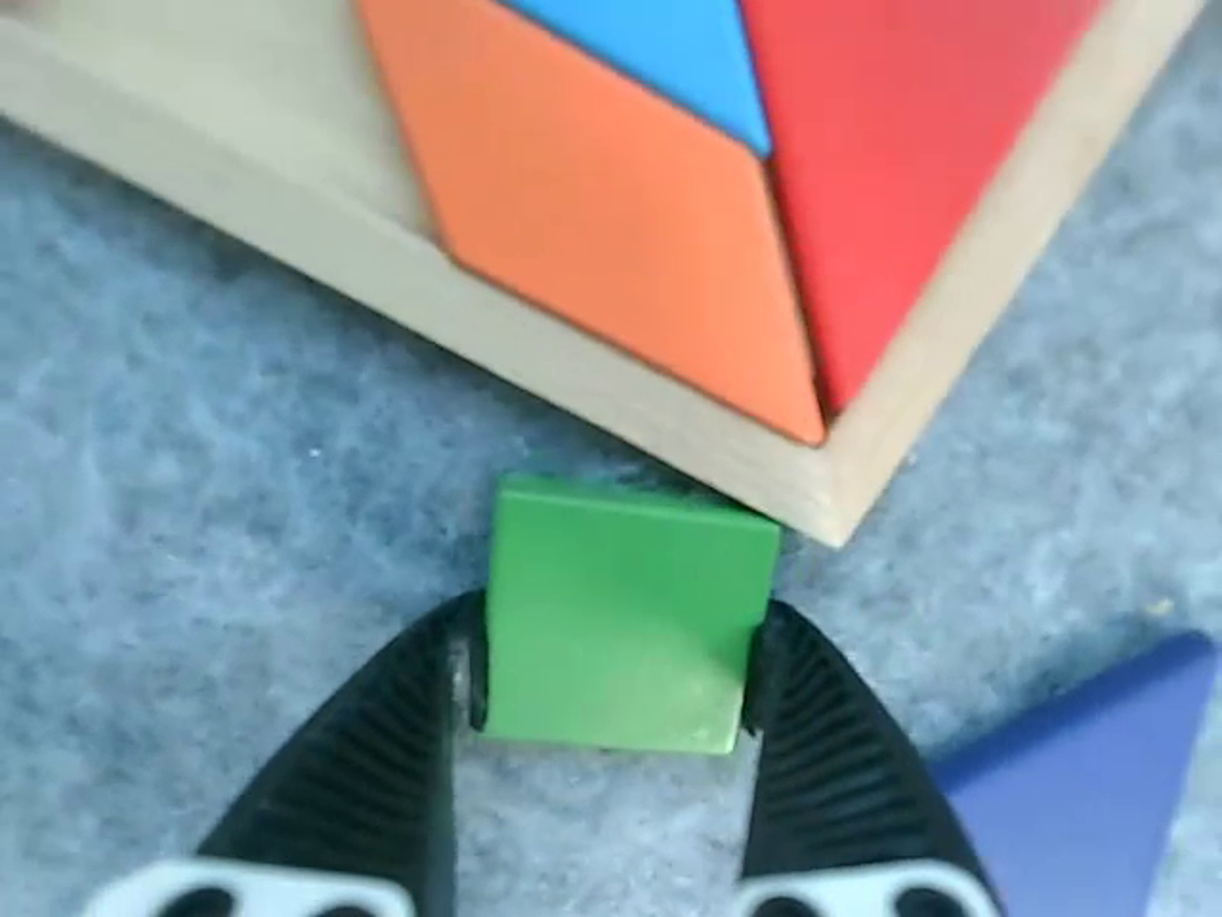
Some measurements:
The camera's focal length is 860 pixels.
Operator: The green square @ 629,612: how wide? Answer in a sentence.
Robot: The green square @ 629,612 has a width of 1.4 inches.
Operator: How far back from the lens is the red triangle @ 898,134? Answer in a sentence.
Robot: The picture puts the red triangle @ 898,134 at a depth of 3.6 inches.
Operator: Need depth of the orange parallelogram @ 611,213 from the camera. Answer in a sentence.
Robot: The orange parallelogram @ 611,213 is at a depth of 3.6 inches.
